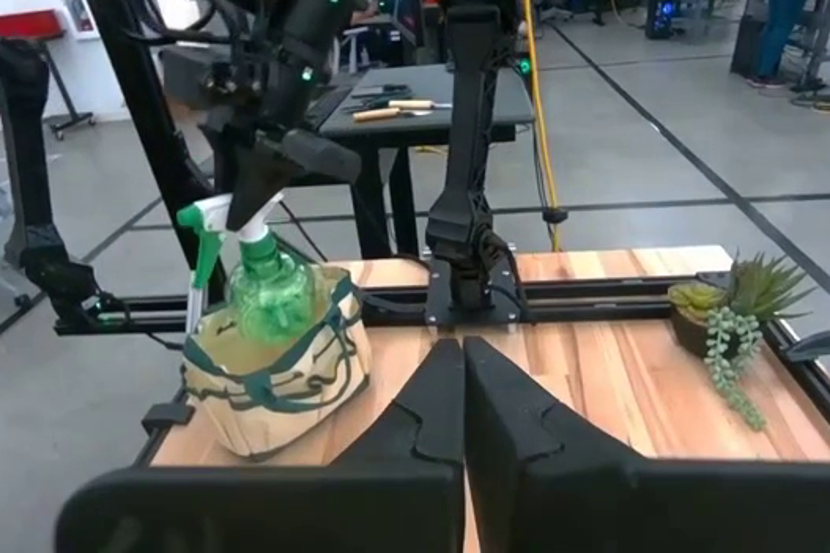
How far forward along the gripper's axis does the bag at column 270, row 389 sit relative to the gripper's fingertips?
Approx. 12.3 inches.
If I want the jaws centered on the bag vertically in the wrist view, how far up or down do I go?
It's 8.5 inches down.
How far left/right must the TCP travel to sit in line with the bag?
5.6 inches to the left, roughly.
